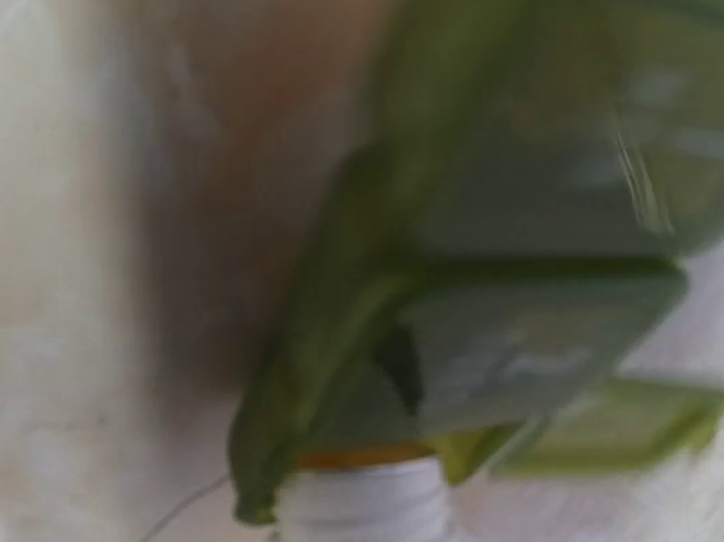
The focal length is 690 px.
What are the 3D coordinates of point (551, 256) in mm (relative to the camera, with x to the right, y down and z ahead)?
(32, -2, 113)

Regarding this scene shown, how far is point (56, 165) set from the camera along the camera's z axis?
0.243 ft

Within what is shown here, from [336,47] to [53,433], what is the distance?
0.07m

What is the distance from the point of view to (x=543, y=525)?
18.1cm

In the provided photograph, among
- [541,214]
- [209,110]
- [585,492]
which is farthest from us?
[585,492]

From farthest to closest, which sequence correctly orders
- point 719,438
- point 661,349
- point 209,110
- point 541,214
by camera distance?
point 719,438, point 661,349, point 541,214, point 209,110

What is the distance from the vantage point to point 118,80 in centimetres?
7.3

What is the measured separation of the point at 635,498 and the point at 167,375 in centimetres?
17.0

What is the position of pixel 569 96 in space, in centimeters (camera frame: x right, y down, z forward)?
(3.1, -2.6, 9.8)

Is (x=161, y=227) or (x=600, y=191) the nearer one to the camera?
(x=161, y=227)

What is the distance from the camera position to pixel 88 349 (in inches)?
3.45

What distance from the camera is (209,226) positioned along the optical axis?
0.09m

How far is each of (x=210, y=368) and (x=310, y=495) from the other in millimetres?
27

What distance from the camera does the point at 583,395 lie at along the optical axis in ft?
0.50

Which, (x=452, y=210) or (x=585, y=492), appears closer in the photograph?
(x=452, y=210)

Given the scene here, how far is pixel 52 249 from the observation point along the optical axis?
0.08 m

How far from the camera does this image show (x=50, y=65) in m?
0.07

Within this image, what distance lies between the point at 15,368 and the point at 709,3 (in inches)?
4.70

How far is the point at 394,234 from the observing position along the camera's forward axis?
95mm

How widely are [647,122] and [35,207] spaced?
95 mm

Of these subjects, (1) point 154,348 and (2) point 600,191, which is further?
(2) point 600,191

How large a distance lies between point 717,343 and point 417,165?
0.13 metres

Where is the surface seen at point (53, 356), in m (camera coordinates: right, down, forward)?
(-0.040, 0.011, 0.085)
